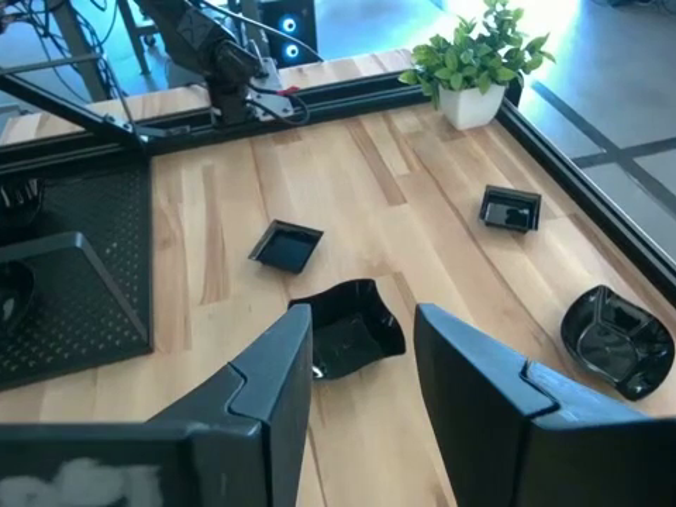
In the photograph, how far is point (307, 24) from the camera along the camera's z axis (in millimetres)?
2109

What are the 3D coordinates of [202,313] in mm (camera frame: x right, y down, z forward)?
(-135, 59, 455)

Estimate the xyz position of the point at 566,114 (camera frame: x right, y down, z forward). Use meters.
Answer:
(1.064, -0.646, 2.133)

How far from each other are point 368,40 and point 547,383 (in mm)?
3020

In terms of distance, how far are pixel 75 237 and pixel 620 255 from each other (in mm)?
505

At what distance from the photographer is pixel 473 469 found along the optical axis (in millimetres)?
76

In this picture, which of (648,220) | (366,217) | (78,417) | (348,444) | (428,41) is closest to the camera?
(348,444)

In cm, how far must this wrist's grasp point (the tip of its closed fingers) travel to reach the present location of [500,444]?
4.7

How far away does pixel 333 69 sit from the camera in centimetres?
76.8

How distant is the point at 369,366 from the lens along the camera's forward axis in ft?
1.339

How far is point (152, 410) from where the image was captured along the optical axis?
0.389 meters

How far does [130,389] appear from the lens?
1.322ft

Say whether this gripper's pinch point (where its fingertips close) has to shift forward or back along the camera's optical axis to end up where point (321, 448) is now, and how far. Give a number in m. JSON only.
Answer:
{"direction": "forward", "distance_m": 0.253}

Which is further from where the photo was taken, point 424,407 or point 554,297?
point 554,297

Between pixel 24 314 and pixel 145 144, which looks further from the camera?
pixel 145 144

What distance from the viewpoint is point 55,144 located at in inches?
24.90

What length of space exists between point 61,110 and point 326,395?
480 mm

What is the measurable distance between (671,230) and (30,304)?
190.2 cm

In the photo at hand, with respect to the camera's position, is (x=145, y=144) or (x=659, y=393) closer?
(x=659, y=393)

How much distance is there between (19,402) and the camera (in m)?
0.399

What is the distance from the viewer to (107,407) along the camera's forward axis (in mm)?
392

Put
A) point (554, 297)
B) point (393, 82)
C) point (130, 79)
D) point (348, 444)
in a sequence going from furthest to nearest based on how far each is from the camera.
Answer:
point (130, 79) → point (393, 82) → point (554, 297) → point (348, 444)

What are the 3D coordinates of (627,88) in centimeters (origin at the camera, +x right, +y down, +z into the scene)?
(143.4, -82.1, 226.8)

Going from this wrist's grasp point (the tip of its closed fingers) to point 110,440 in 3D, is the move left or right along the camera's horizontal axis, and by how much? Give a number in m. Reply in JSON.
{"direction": "left", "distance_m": 0.026}

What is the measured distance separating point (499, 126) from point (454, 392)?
0.635 metres

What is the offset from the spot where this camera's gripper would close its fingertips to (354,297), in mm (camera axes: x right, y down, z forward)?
(6, 23, 316)

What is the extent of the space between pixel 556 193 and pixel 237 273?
0.384 meters
